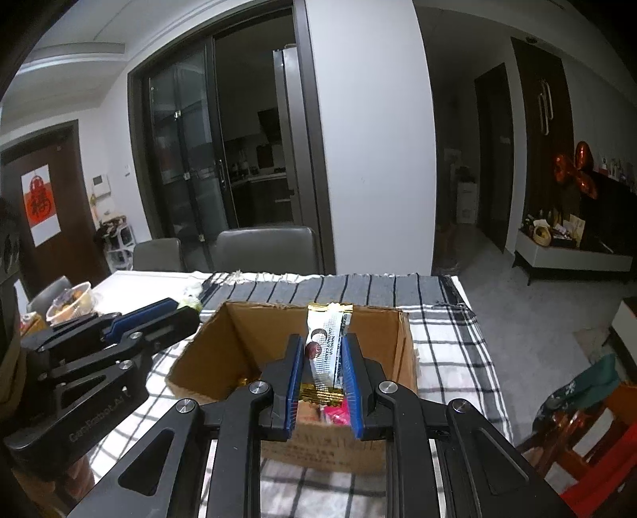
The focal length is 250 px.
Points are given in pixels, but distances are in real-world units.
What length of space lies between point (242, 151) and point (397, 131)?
3184 mm

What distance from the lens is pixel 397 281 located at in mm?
596

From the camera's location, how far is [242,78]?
8.604 feet

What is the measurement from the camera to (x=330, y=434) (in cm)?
15.6

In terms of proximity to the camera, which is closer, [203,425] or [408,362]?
[203,425]

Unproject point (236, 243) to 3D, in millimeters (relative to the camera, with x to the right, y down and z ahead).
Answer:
(-280, -101, 769)

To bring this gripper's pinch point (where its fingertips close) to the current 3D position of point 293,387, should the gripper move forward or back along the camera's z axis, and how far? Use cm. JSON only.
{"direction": "back", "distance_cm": 4.5}

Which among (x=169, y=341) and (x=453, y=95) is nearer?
(x=169, y=341)

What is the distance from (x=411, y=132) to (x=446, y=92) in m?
2.662

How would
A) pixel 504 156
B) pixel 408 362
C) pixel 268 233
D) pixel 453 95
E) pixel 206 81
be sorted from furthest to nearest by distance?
pixel 453 95
pixel 504 156
pixel 206 81
pixel 268 233
pixel 408 362

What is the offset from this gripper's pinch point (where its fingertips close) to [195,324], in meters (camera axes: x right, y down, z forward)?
(-0.080, -0.005, 0.006)

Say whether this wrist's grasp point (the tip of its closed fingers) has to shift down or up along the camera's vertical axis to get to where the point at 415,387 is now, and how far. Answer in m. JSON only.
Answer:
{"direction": "down", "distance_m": 0.054}

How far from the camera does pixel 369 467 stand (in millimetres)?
196

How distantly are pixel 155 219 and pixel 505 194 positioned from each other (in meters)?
3.475

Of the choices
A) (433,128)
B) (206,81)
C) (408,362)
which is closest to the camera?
(408,362)

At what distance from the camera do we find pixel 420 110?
97.1 cm

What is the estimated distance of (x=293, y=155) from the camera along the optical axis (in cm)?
147.7

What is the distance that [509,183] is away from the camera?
74.85 inches

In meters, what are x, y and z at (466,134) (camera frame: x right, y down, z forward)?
(2.002, -1.930, 2.559)

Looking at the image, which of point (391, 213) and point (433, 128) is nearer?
point (433, 128)

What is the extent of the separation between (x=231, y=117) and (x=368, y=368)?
406.9cm

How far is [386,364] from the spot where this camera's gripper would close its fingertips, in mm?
212

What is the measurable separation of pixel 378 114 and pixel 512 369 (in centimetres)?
156.4

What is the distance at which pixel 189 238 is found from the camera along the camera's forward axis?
5.968 ft

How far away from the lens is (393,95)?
964mm

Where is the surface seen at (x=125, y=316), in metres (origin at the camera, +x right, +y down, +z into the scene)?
(-0.126, 0.027, 0.118)

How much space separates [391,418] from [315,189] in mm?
1406
